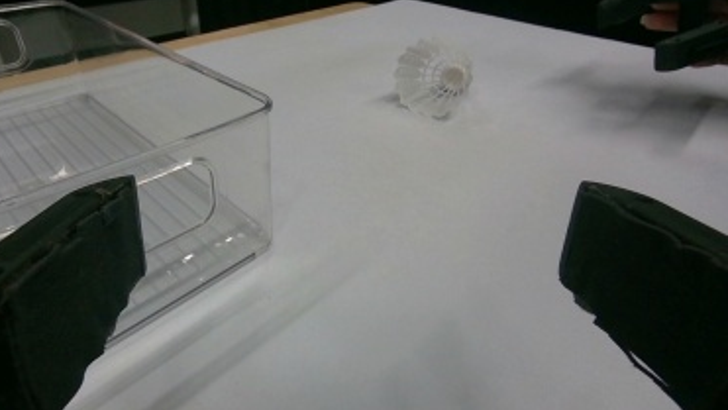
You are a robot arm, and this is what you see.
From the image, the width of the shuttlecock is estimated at 62 millimetres.
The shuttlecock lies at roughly 350 millimetres from the camera.
